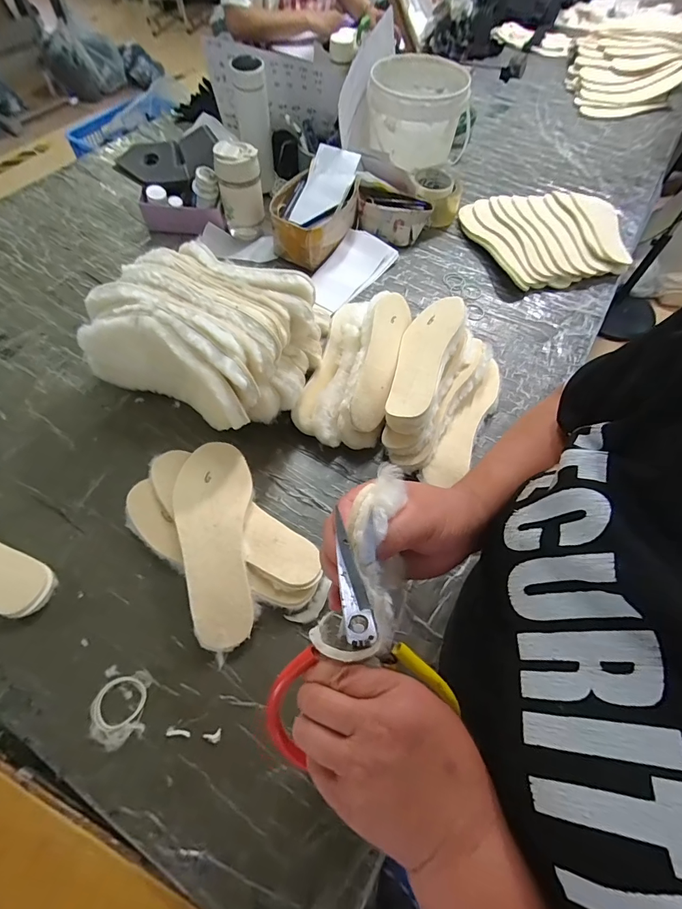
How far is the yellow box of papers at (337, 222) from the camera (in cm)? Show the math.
Edges: (359, 155), (277, 255)
True size ≈ 27.1 cm
Size in pixels = √((359 - 277)² + (255 - 155)²) = 129 px
Focal length ≈ 410 px
Depth = focal length · true size / size in pixels = 410 · 27.1 / 129 = 86.1 cm
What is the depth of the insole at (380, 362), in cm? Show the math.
Edges: (396, 292), (363, 434)
True size ≈ 22.7 cm
Size in pixels = √((396 - 363)² + (434 - 292)²) = 146 px
Depth = focal length · true size / size in pixels = 410 · 22.7 / 146 = 63.7 cm
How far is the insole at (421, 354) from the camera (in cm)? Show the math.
Edges: (447, 297), (393, 428)
True size ≈ 21.9 cm
Size in pixels = √((447 - 393)² + (428 - 297)²) = 142 px
Depth = focal length · true size / size in pixels = 410 · 21.9 / 142 = 63.2 cm
